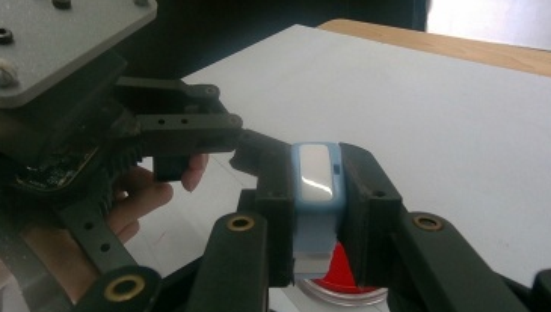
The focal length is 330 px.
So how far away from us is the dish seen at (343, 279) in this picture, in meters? Approx. 0.194 meters.
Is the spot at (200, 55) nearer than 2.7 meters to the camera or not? Yes.
